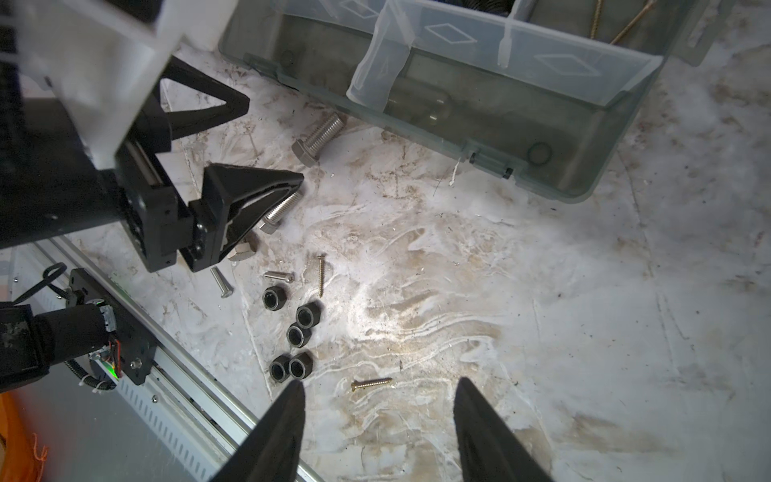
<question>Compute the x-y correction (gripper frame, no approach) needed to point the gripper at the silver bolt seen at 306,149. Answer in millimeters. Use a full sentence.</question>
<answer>The sideways and vertical offset from the gripper's axis to the silver bolt seen at 306,149 is 62 millimeters to the left and 46 millimeters up.</answer>
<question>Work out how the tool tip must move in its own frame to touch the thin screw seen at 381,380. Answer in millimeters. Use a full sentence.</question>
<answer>In gripper coordinates, the offset from the fingertips to the thin screw seen at 381,380 is 4 millimeters to the right, 129 millimeters down and 103 millimeters forward.</answer>
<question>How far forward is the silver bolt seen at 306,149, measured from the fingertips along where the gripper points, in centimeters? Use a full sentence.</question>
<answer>For the fingertips to be even with the silver bolt seen at 306,149, the arm must advance 18.8 centimeters.</answer>
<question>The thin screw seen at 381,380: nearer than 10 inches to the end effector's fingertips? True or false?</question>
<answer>true</answer>
